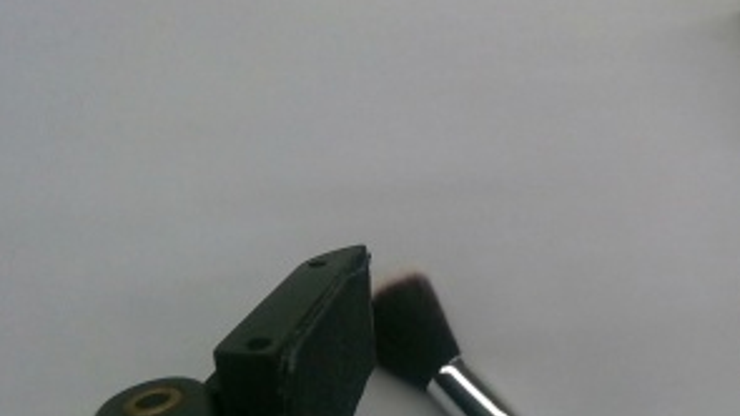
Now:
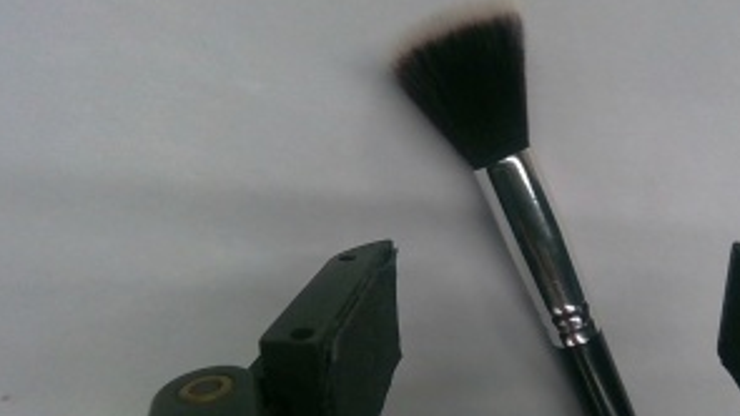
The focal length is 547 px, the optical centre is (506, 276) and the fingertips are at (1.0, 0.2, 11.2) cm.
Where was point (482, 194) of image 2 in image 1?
[440, 406]
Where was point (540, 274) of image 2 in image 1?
out of view
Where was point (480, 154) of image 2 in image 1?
[425, 371]
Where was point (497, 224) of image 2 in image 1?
out of view
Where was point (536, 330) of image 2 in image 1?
out of view
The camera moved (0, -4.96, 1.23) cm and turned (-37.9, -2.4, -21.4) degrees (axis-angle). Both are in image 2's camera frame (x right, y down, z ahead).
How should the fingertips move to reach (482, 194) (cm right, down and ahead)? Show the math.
Match in image 1: (440, 406)
Lens distortion: small
Corrected for the turn = (440, 406) rotated by (37.9, 2.4, 21.4) degrees = (486, 3)
Disparity in y = 3 - 194 = -191 px
Pixels from centre = 3 - 276 = -273 px
Depth = (focal length * move down - pixels from centre * move ahead) / disparity = (547 * (-4.96) - (-273) * 1.23) / (-191) = (-2713.12 - (-335.79)) / (-191) = -2377.33 / (-191) = 12.4 cm
Right of the camera = (x - centre x) * depth / focal length = (482 - 506) * 12.4 / 547 = -0.5 cm
Down from the camera = (y - centre y) * depth / focal length = (194 - 276) * 12.4 / 547 = -1.9 cm
From the fingertips = (right, down, depth) - fingertips = (-0.5, -1.9, 12.4) - (1.0, 0.2, 11.2) = (-1.5, -2.1, 1.2) cm
Would the fingertips close on that exact spot? no
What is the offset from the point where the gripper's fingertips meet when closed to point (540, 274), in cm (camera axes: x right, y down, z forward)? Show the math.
Match in image 1: out of view, so can't triangulate
Depth by eye ~ 12.5 cm
Right of the camera = (x - centre x) * depth / focal length = (540 - 506) * 12.5 / 547 = 0.8 cm
Down from the camera = (y - centre y) * depth / focal length = (274 - 276) * 12.5 / 547 = 0.0 cm
From the fingertips = (right, down, depth) - fingertips = (0.8, 0.0, 12.5) - (1.0, 0.2, 11.2) = (-0.2, -0.2, 1.3) cm
Would the fingertips close on that exact spot? maybe
